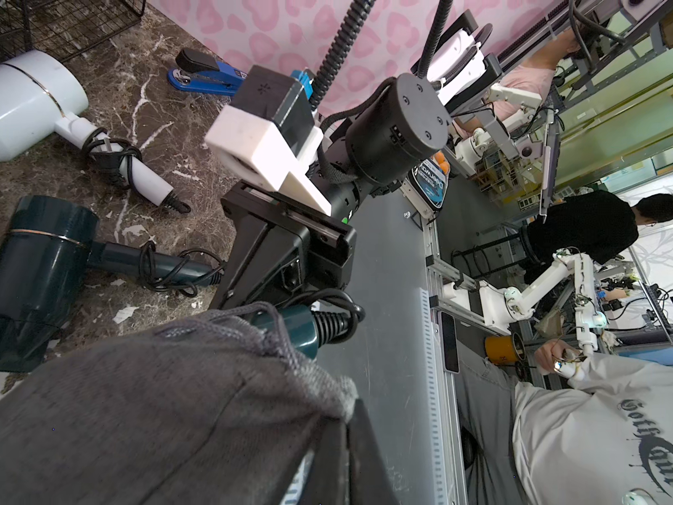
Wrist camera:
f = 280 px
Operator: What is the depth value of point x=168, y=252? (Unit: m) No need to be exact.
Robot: 0.42 m
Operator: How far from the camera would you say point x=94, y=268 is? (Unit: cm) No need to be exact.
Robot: 33 cm
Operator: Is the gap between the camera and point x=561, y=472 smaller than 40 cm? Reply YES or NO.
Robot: NO
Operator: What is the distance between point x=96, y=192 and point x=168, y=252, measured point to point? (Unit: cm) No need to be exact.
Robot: 11 cm
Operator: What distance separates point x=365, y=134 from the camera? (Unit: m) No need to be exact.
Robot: 0.22 m
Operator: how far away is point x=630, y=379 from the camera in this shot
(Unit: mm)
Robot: 739 mm
